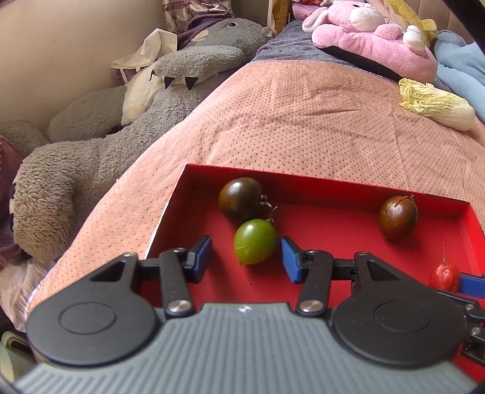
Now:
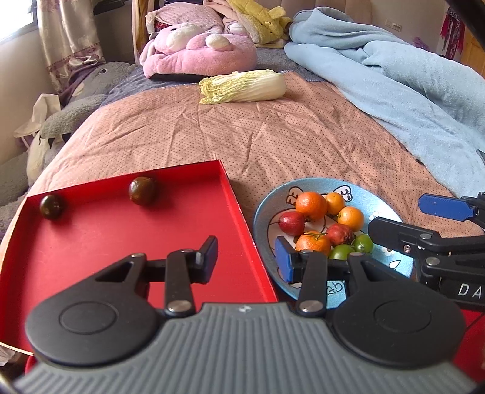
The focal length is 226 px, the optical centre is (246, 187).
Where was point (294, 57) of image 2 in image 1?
[449, 81]
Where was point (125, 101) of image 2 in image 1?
[308, 65]
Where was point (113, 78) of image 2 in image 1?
[245, 35]
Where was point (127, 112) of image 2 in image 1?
[321, 81]
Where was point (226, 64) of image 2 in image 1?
[419, 70]
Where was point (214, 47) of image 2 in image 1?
[411, 47]
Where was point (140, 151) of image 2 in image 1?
[365, 147]
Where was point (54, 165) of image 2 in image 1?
[216, 116]
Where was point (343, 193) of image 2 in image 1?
out of view
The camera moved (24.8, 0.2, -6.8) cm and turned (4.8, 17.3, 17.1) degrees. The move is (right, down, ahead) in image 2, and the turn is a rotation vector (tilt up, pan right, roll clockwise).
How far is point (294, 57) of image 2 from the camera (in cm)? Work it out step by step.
Same point in image 1: (449, 81)
Lens distortion: too large to triangulate
Estimated depth ≈ 82.6 cm
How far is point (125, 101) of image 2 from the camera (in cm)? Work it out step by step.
Same point in image 1: (308, 65)
Lens distortion: too large to triangulate
Estimated depth ≈ 51.1 cm
